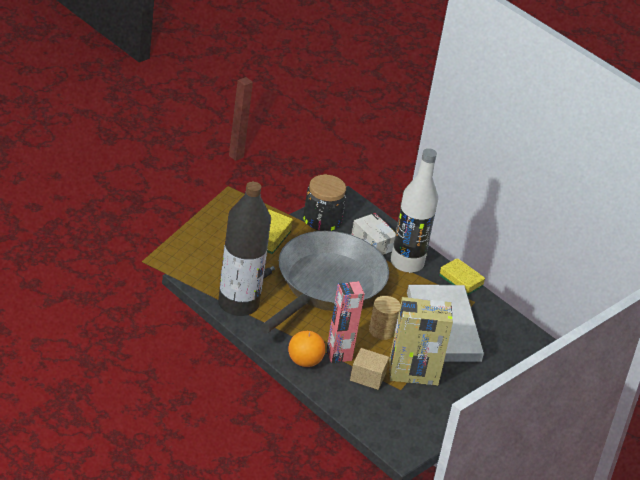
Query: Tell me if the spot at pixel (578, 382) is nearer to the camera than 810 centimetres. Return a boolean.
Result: true
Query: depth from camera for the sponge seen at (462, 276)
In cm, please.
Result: Close to 383 centimetres.
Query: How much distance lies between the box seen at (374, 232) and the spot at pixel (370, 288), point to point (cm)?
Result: About 15 centimetres, straight-line.
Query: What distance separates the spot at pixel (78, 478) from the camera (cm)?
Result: 446 centimetres or so.
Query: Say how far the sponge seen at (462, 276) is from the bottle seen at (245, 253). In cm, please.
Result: Estimated: 54 centimetres.
